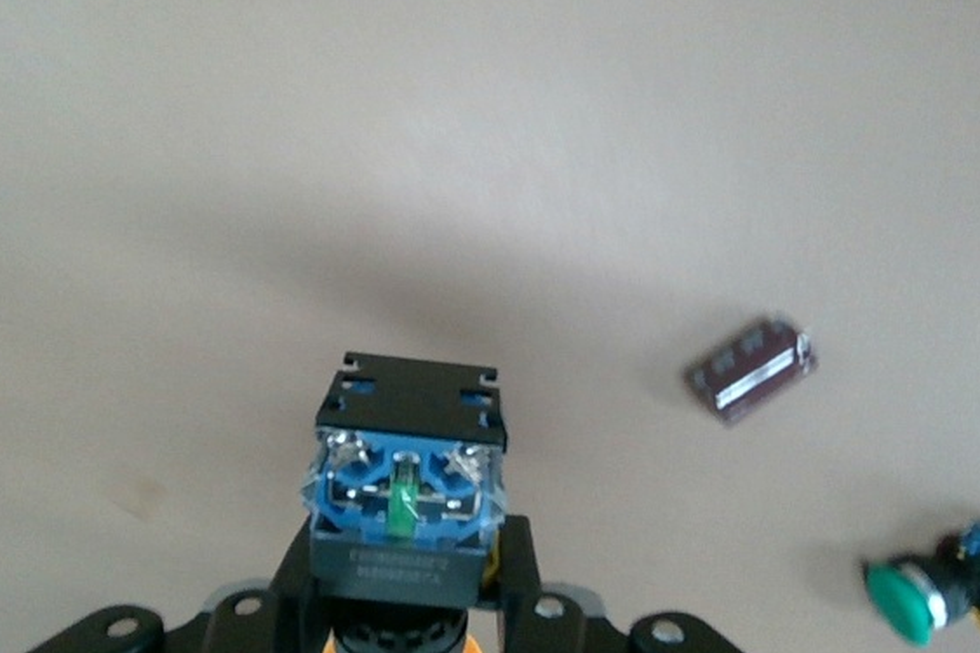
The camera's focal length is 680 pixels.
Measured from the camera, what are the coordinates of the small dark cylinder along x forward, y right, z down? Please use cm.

[30.8, 13.1, 2.9]

